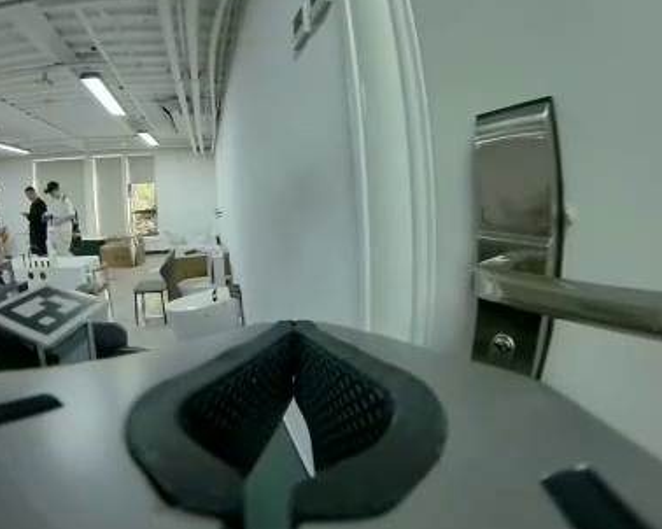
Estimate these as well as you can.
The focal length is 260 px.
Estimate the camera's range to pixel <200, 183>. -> 3610 mm.
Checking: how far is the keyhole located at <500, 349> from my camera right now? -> 220 mm.
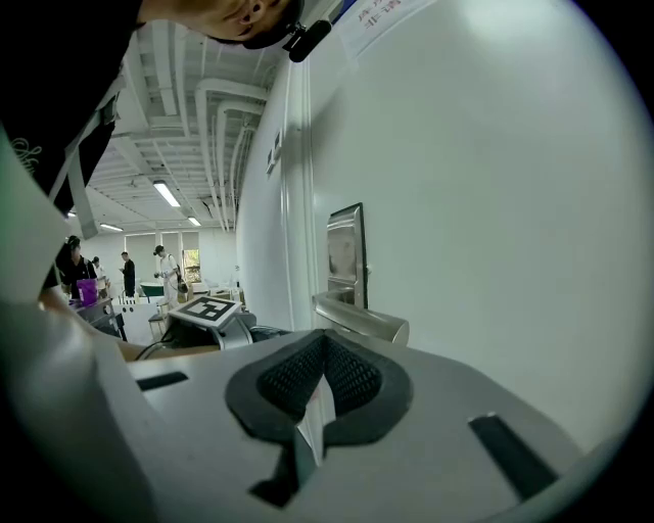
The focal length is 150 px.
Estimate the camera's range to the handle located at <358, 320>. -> 130 mm.
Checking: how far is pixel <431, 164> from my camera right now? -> 111 mm.
